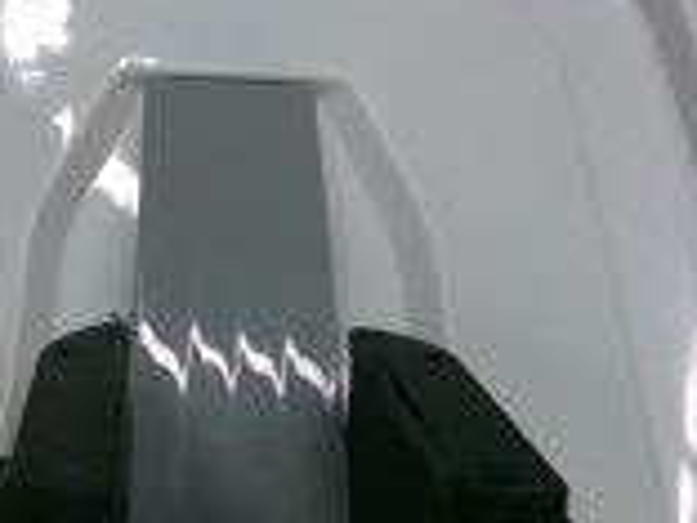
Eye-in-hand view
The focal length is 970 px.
Q1. What's the distance to the point at 587,91 from the camera position (centimetres)? Digits only.
A1. 18.5

Q2. how far apart the point at 417,310 and the point at 659,176
Measure in centimetres. Digits only.
A2. 5.4

Q3. From the camera, how far is the point at 645,91 (centimetres)? Digits only.
A3. 18.6

Q4. What's the length of the vector from the point at 645,91 to the point at 292,69 (centimetres)? Digits only.
A4. 6.2

Q5. Say how far the point at 560,127 is from the point at 587,91. Measure in centimetres. Digits only.
A5. 1.0

Q6. camera to the point at 560,127 distance pls
Measure in centimetres. Digits only.
A6. 18.0

Q7. Does the camera see the point at 659,176 from a shorter distance than the point at 417,310? (yes/no)
A7. No.

